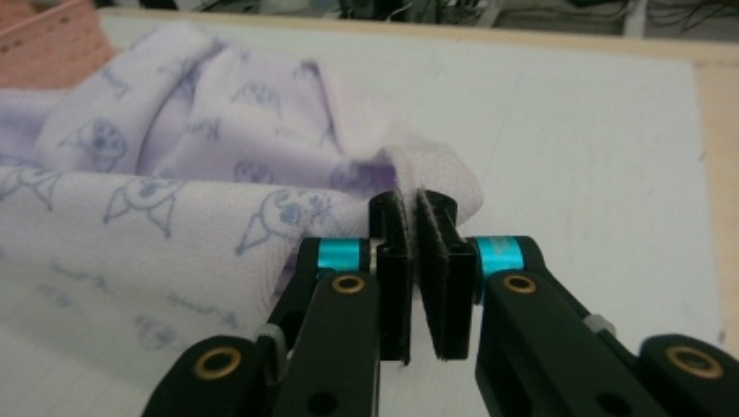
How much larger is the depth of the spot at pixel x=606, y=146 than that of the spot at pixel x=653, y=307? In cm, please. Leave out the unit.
7.6

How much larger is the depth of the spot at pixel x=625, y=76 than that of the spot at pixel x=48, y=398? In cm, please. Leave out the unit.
12.0

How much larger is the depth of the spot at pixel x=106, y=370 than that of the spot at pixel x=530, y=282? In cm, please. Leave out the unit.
12.5

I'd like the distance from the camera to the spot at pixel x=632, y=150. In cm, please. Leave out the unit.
25.1

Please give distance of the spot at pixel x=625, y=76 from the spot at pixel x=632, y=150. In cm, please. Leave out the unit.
9.5

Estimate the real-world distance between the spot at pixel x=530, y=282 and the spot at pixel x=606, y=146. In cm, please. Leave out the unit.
23.5

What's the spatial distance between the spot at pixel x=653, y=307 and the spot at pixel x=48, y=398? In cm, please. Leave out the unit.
29.8

